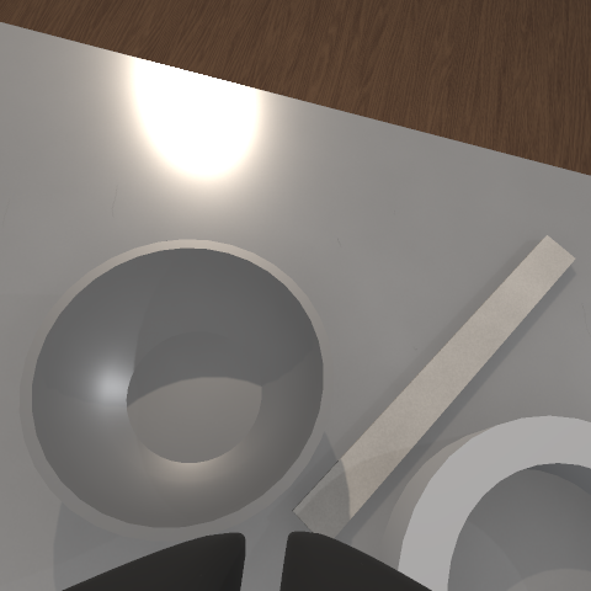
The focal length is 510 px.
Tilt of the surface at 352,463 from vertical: 90 deg
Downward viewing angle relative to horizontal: 67 deg
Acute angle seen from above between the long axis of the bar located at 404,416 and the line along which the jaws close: 45 deg
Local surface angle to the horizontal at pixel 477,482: 0 deg
